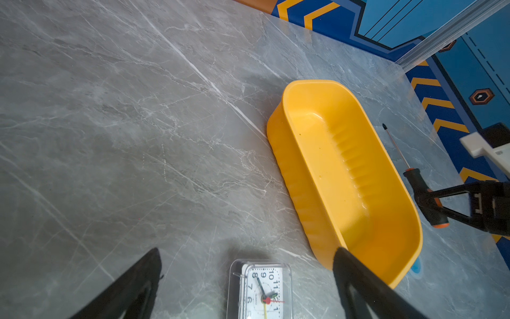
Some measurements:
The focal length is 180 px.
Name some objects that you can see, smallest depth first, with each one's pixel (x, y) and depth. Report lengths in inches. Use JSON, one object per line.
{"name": "clear square clock", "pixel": [258, 289], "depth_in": 6.7}
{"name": "yellow plastic bin", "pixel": [345, 190], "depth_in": 11.7}

